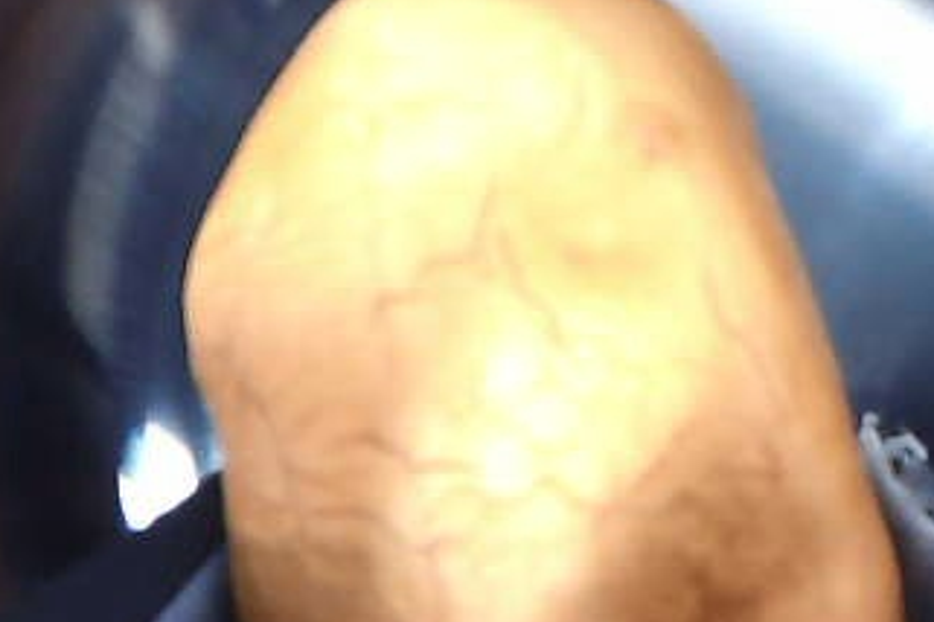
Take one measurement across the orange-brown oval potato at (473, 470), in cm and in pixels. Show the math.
Physical size ≈ 4.8 cm
Endpoints: (230, 544), (834, 361)
Size in the image = √((834 - 230)² + (544 - 361)²) = 631 px
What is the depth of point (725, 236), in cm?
9.7
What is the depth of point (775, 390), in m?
0.094
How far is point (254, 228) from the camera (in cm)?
9.7
